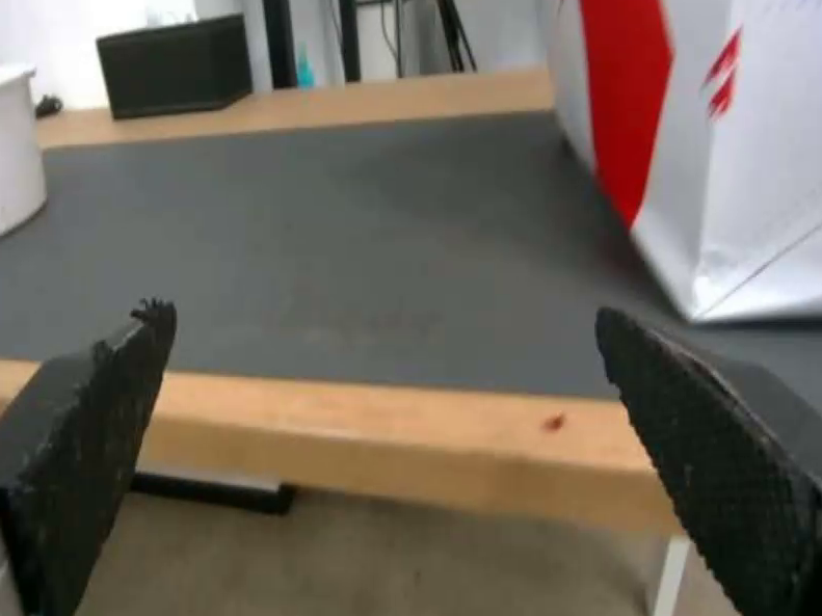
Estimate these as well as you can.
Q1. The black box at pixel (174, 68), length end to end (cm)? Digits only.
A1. 22.2

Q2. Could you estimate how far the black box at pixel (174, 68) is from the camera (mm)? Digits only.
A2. 761

